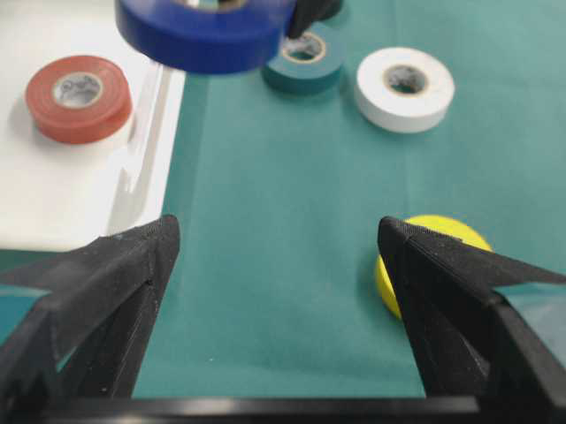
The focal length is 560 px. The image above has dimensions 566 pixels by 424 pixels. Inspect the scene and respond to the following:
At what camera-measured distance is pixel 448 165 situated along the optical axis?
42.1cm

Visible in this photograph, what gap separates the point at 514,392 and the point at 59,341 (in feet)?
0.244

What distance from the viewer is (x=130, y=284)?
124 mm

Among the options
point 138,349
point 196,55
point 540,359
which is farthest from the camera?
point 196,55

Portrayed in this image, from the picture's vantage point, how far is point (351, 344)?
0.343m

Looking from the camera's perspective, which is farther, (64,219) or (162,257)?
(64,219)

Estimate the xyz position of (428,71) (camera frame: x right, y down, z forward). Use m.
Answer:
(0.125, -0.110, 0.450)

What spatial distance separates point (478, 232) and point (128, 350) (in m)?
0.315

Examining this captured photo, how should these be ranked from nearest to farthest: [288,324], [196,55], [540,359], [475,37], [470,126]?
[540,359]
[196,55]
[288,324]
[470,126]
[475,37]

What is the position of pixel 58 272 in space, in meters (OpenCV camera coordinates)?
(-0.042, 0.012, 0.109)

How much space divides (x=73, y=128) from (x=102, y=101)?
3.0 centimetres

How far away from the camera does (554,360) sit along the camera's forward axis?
89mm

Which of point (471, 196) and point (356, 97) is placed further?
point (356, 97)

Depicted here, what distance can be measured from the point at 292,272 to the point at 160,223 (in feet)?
0.741

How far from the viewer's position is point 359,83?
44.0 cm

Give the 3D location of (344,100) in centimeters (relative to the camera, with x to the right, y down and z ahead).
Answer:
(5.8, -8.8, 45.4)

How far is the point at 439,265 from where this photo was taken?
120 millimetres

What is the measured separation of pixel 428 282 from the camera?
0.127 metres

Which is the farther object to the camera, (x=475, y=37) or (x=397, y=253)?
(x=475, y=37)

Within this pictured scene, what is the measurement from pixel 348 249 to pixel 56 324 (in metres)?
0.301

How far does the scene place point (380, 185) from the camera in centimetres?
40.9

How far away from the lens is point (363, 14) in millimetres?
514

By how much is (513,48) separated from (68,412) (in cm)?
50.5
